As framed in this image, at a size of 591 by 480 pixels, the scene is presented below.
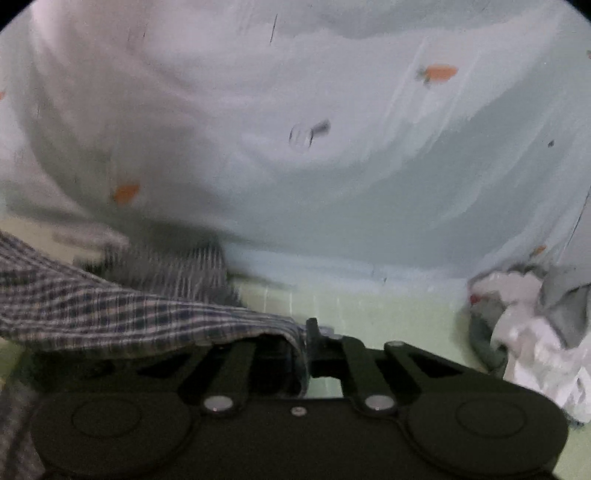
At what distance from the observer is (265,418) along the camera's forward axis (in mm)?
51

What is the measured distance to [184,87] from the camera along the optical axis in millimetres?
280

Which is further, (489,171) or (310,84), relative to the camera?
(489,171)

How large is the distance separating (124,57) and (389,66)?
359mm

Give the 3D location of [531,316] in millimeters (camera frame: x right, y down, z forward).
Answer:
(371, 98, 318)

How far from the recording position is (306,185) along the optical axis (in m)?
0.357

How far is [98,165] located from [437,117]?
501mm

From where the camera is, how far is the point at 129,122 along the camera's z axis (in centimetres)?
29.1

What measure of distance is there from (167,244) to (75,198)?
205 mm

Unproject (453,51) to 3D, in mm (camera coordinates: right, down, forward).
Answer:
(207, -280, 252)

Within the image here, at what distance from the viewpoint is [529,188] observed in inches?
14.96

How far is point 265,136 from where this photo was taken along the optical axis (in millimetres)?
320

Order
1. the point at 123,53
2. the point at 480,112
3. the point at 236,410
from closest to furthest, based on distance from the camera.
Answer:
the point at 236,410 < the point at 123,53 < the point at 480,112

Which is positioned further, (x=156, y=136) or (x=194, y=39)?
(x=156, y=136)

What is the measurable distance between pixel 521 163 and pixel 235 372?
1.741 feet

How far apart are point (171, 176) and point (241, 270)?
184 millimetres

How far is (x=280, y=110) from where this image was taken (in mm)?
306

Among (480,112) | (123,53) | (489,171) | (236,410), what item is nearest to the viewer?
(236,410)

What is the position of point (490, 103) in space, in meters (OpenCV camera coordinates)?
(0.282, -0.229, 0.288)

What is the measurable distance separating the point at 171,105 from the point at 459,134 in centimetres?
40.0

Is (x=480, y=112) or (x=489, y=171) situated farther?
(x=489, y=171)

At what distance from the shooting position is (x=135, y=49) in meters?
0.238

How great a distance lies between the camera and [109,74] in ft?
0.811
